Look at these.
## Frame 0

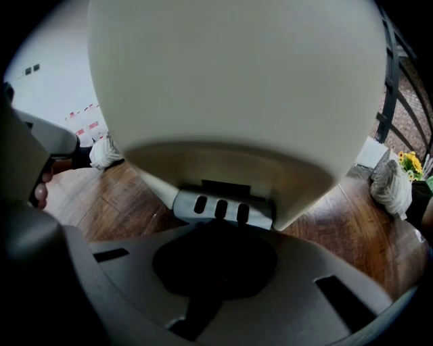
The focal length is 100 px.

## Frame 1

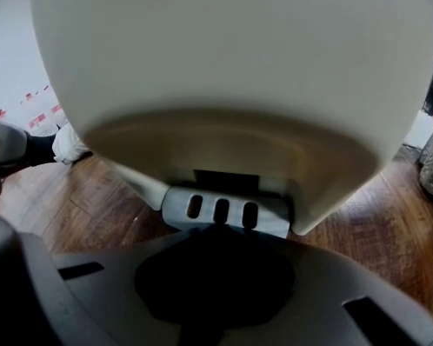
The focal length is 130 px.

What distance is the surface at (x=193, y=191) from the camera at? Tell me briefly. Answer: Maybe 12.0 cm.
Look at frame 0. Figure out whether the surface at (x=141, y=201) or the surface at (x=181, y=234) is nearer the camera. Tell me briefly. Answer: I'd say the surface at (x=181, y=234).
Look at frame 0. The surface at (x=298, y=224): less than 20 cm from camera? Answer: Yes
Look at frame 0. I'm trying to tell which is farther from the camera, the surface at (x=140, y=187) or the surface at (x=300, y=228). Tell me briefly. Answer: The more distant is the surface at (x=140, y=187).
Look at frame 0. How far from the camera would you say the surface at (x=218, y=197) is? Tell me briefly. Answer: It's roughly 11.1 cm from the lens.
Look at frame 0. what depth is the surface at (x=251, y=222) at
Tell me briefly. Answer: The surface at (x=251, y=222) sits about 10.2 cm away.
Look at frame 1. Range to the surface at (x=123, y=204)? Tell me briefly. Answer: Its depth is about 14.4 cm.
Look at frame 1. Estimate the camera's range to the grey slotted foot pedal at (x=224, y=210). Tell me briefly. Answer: The camera is 11.6 cm from the grey slotted foot pedal at (x=224, y=210).
